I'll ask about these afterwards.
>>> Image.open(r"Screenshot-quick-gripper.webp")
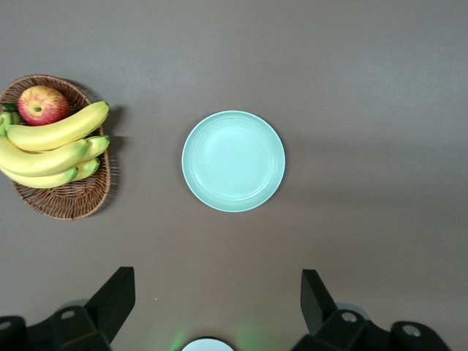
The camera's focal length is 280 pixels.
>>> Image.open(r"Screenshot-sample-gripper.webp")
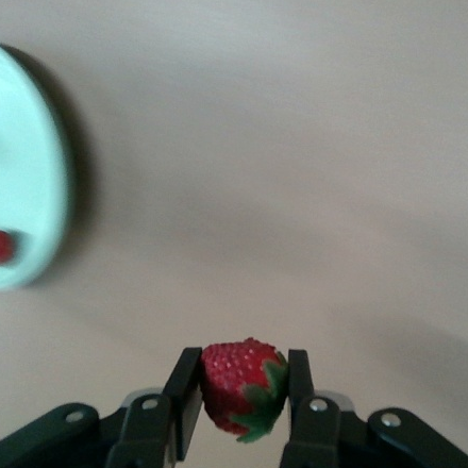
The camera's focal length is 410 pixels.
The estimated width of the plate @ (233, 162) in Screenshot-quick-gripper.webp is 20 cm.
